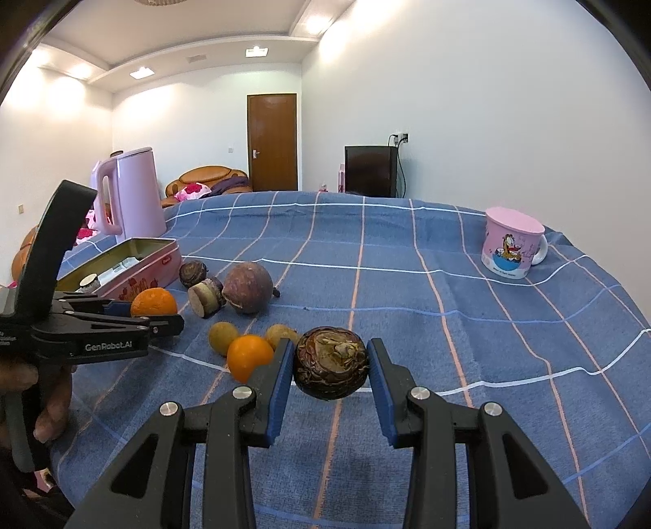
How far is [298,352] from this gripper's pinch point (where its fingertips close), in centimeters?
2.4

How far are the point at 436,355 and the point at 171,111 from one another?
190.42 inches

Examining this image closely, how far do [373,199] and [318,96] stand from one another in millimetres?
3421

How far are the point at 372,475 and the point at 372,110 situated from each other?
91.12 inches

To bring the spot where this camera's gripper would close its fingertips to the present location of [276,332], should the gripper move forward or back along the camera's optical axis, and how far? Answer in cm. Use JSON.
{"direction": "forward", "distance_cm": 5.0}

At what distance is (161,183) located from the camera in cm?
337.5

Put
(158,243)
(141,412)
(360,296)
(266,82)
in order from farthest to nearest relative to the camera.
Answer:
(266,82)
(158,243)
(360,296)
(141,412)

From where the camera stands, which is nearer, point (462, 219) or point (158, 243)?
point (158, 243)

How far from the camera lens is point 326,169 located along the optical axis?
3077 mm

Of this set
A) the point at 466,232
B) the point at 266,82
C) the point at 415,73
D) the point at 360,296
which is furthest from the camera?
the point at 266,82

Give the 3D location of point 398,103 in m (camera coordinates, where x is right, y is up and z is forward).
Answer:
(0.512, 1.276, 1.432)

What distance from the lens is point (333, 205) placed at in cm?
44.4

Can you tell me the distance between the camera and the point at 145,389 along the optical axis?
0.140m

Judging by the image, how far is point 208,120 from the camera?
3230 mm

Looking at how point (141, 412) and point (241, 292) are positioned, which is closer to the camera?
point (141, 412)

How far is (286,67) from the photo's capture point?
3216mm

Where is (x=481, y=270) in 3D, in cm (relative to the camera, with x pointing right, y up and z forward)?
(22.6, 1.4, 31.9)

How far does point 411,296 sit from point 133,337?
251 millimetres

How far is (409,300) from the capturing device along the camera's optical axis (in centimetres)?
24.7

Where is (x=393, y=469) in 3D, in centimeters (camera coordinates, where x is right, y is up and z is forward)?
(3.5, -10.3, 10.3)

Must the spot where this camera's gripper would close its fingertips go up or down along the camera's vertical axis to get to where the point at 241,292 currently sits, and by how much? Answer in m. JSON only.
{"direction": "up", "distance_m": 0.025}

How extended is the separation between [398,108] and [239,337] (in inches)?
74.95

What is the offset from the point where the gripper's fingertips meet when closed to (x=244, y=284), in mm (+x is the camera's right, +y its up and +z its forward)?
(-75, 32, 84)

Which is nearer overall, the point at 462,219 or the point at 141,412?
the point at 141,412

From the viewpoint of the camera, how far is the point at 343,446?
11.9 centimetres

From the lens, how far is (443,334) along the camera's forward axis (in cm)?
20.1

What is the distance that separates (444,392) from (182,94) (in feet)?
16.139
